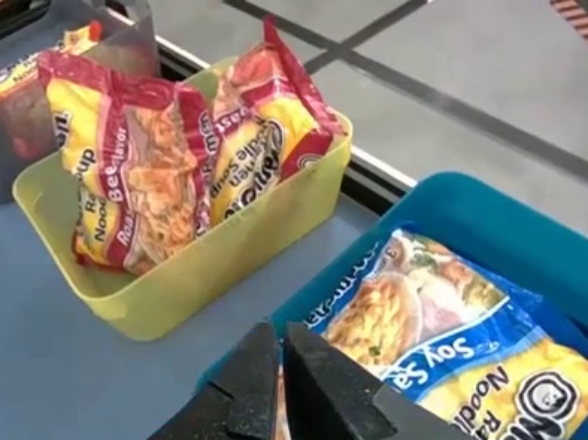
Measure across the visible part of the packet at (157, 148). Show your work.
Physical span ≈ 8.8 cm
Endpoints: (65, 168), (216, 137)
Span in pixels = √((216 − 65)² + (168 − 137)²) = 154 px
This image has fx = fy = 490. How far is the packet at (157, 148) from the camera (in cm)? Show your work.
Depth = focal length × physical span ÷ span in pixels = 490 × 8.8 ÷ 154 = 28.0 cm
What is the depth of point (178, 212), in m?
0.26
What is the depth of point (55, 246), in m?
0.30
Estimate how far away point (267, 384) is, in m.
0.07
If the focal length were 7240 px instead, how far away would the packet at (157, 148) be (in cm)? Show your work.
Depth = focal length × physical span ÷ span in pixels = 7240 × 8.8 ÷ 154 = 413.7 cm
